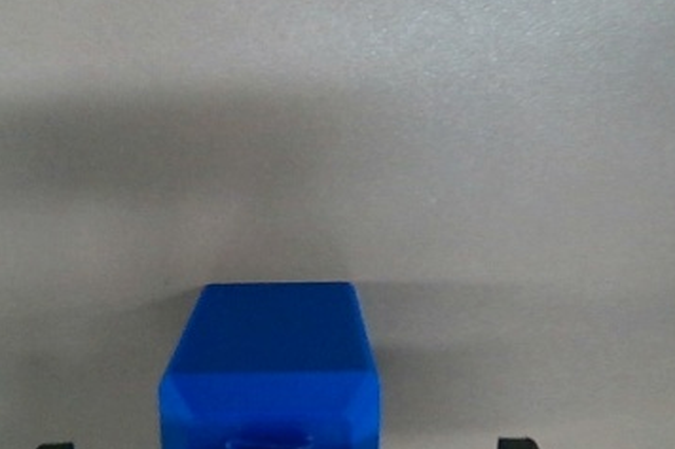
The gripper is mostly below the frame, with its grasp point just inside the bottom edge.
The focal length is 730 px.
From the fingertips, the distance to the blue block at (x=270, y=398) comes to 1.2 cm.
